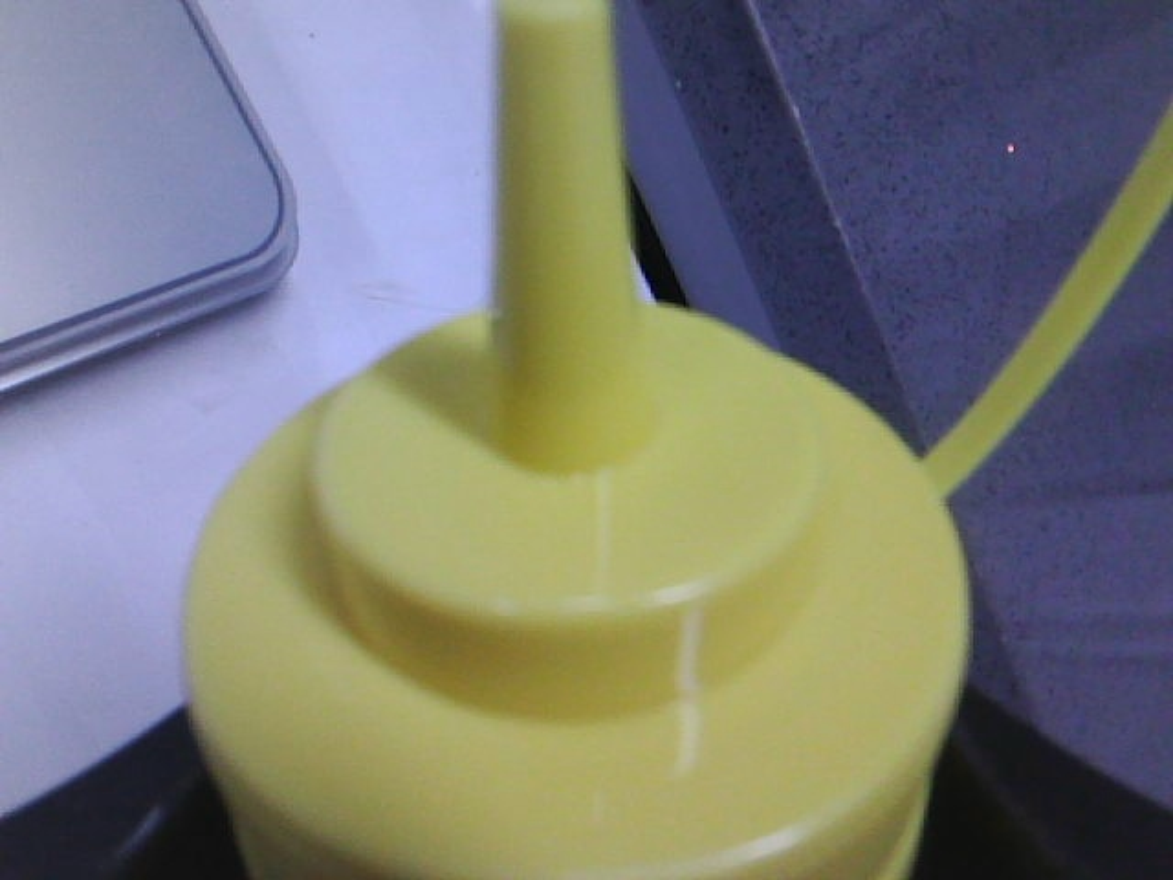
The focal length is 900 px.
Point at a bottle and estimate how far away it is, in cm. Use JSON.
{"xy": [589, 594], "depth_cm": 5.4}
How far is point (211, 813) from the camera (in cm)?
6.8
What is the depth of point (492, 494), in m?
0.061
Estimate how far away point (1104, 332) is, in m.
0.470
